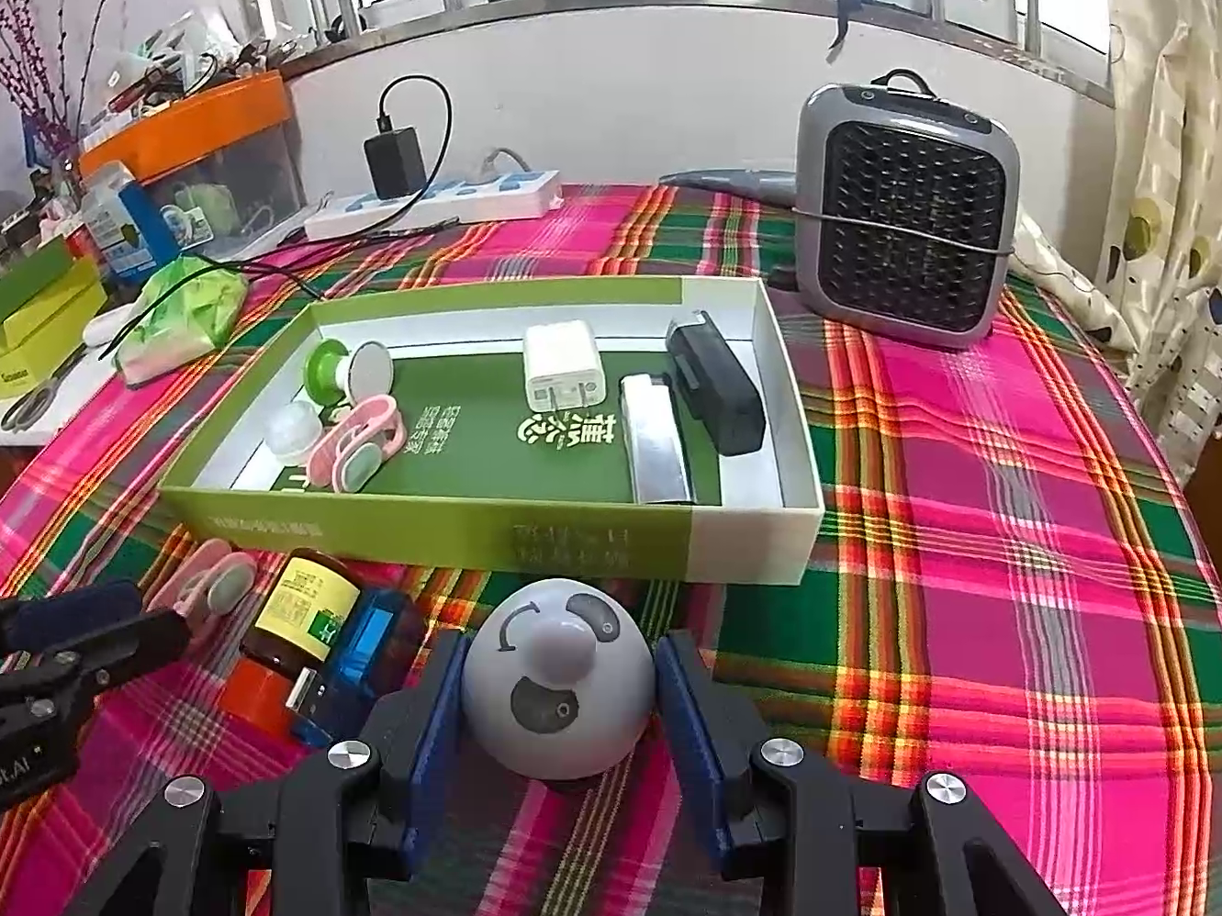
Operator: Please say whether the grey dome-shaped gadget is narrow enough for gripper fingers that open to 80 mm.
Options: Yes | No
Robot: Yes
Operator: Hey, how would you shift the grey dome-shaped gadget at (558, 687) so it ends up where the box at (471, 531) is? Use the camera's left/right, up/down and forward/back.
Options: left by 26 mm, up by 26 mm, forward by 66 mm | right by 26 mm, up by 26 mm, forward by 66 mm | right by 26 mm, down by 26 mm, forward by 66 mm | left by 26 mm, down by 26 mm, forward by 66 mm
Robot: left by 26 mm, up by 26 mm, forward by 66 mm
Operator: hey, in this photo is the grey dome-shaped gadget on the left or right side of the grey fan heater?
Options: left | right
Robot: left
